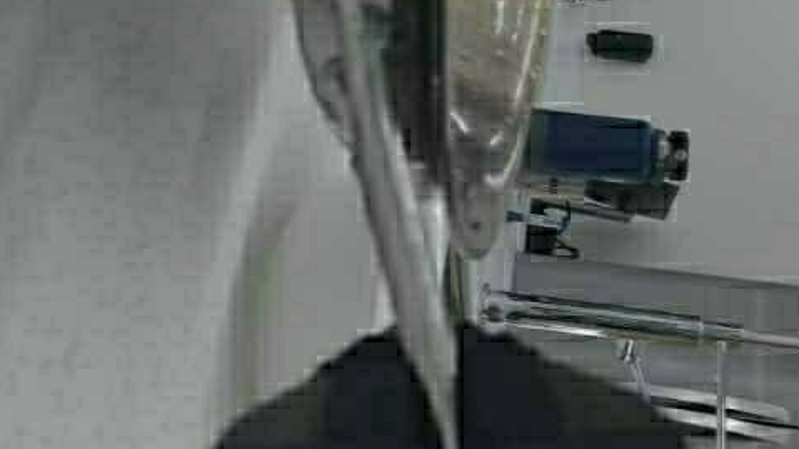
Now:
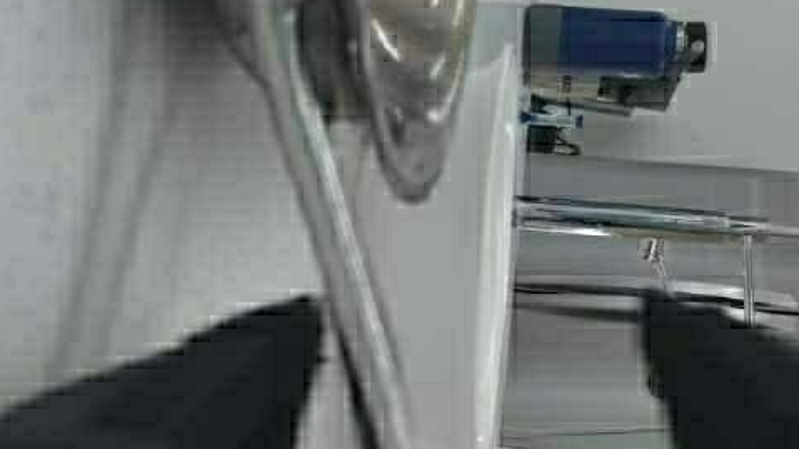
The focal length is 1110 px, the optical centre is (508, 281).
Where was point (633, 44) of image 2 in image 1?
[617, 150]
